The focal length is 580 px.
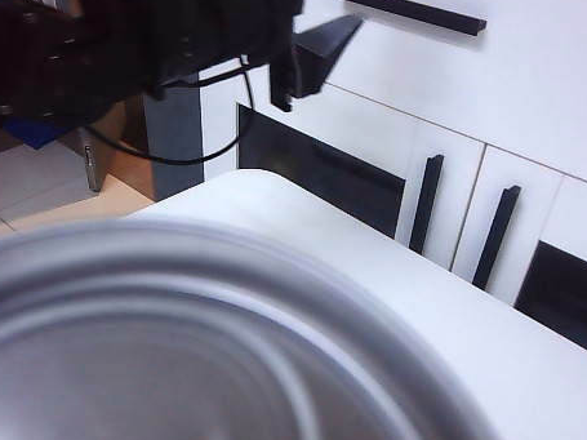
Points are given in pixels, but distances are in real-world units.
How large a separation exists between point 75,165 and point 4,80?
2.00 m

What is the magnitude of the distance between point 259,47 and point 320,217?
0.25m

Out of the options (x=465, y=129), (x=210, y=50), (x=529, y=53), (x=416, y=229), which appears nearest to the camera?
(x=210, y=50)

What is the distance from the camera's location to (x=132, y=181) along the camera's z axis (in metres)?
2.08

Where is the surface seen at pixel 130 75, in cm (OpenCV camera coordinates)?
(-9.6, -8.5, 34.3)

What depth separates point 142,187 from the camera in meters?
2.05

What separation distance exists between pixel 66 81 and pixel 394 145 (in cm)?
37.0

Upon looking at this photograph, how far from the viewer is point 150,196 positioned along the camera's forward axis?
6.644 ft

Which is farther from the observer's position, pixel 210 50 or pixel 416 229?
pixel 416 229

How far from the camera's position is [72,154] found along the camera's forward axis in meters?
2.26

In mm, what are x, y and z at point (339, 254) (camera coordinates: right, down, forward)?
(46, 34, 580)

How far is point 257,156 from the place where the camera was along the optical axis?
772 millimetres

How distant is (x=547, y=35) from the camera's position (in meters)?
0.47

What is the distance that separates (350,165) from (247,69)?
0.27 metres

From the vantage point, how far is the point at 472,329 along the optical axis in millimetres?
508

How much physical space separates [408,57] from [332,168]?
6.66 inches

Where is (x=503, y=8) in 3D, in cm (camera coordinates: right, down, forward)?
(16.5, -16.6, 48.1)

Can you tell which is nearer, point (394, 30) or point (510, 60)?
point (510, 60)

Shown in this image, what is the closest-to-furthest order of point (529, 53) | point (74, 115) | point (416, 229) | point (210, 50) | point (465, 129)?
point (74, 115), point (210, 50), point (529, 53), point (465, 129), point (416, 229)

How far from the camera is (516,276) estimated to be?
574 millimetres

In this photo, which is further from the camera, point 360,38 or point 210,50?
point 360,38

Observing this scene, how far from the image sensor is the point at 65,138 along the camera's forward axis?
231.9 cm

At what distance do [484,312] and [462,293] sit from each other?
2.8 cm
